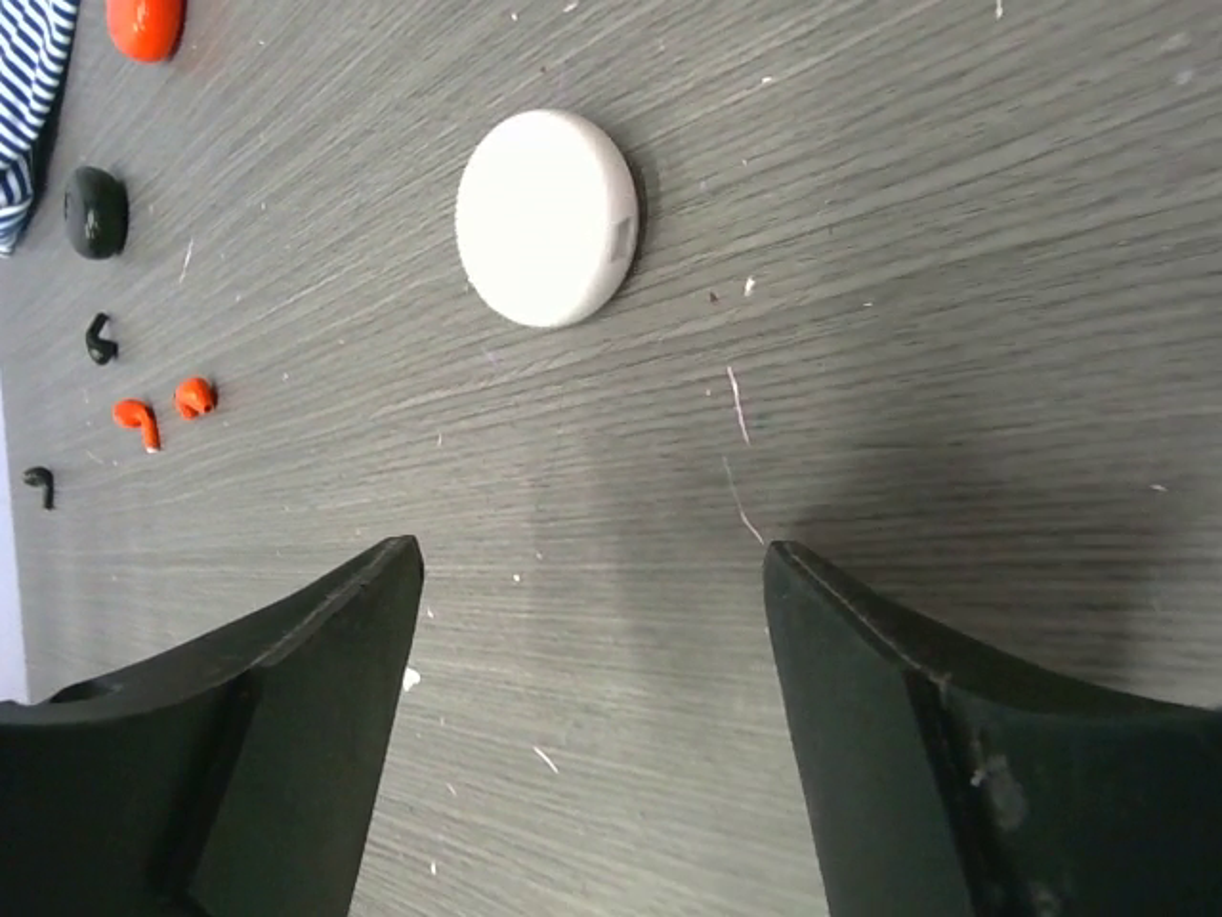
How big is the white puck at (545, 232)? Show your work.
Physical size ≈ 4.8 cm
Endpoints: (538, 325), (555, 111)
Size in pixels = √((555 - 538)² + (325 - 111)²) = 215 px
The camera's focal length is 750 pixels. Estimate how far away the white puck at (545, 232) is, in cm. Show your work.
Depth = focal length × physical size / size in pixels = 750 × 4.8 / 215 = 16.7 cm
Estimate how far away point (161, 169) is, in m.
0.372
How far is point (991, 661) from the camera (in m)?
0.085
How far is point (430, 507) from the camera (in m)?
0.235
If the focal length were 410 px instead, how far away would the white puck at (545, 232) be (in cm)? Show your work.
Depth = focal length × physical size / size in pixels = 410 × 4.8 / 215 = 9.2 cm
